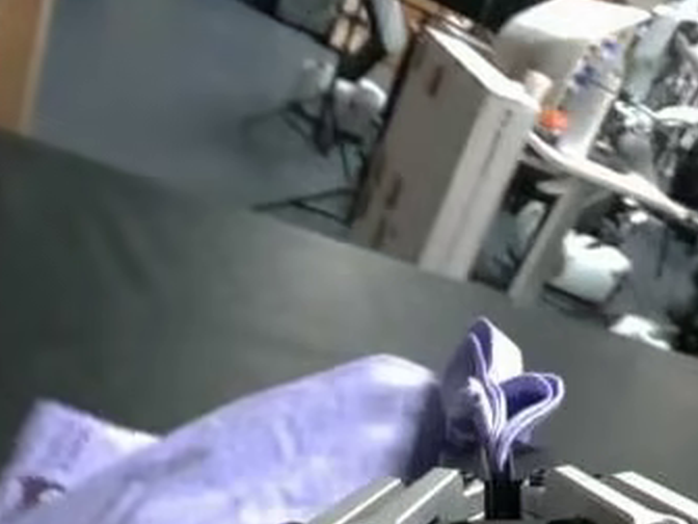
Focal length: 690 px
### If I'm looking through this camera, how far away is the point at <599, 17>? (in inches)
95 in.

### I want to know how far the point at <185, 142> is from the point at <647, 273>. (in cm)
256 cm.

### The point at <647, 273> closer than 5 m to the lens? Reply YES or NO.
YES.

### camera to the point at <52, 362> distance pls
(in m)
0.39 m.

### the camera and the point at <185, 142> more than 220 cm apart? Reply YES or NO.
YES.

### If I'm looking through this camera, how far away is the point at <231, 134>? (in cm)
324 cm.

